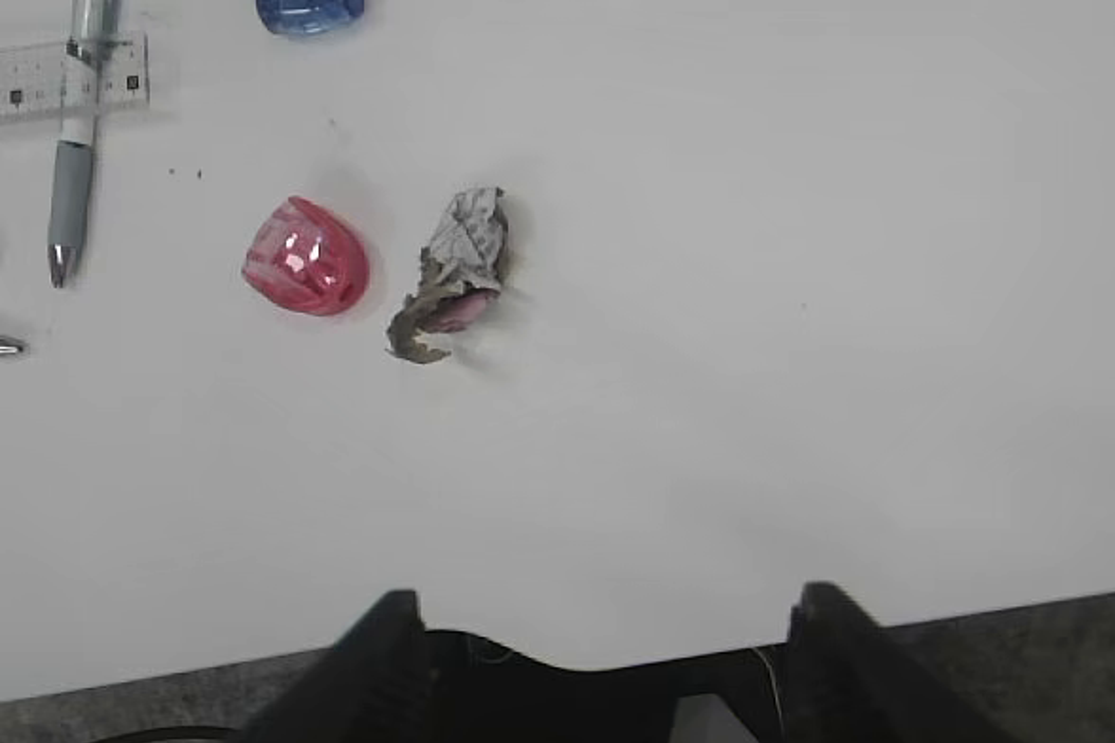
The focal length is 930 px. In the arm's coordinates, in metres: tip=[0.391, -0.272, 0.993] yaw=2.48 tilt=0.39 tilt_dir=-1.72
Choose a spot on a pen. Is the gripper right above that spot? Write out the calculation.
Pen: pixel (73, 156)
Where the gripper would land: (708, 439)
Gap right in the image: about -0.243 m
Gap up in the image: about 0.105 m
Image right, in the arm's axes = (cos(yaw), sin(yaw)) = (cos(2.48), sin(2.48)) = (-0.789, 0.614)
Image up, in the arm's axes = (-sin(yaw), cos(yaw)) = (-0.614, -0.789)
Move = gap right * image right + gap up * image up = -0.243 * (-0.789, 0.614) + 0.105 * (-0.614, -0.789) = (0.127, -0.232) m
Goal = tip + move = (0.391, -0.272) + (0.127, -0.232) = (0.518, -0.504) m
Length of the move = sqrt(0.127^2 + (-0.232)^2) = 0.264 m
Lined up (within 0.02 m)? 0.264 >= 0.02, so no
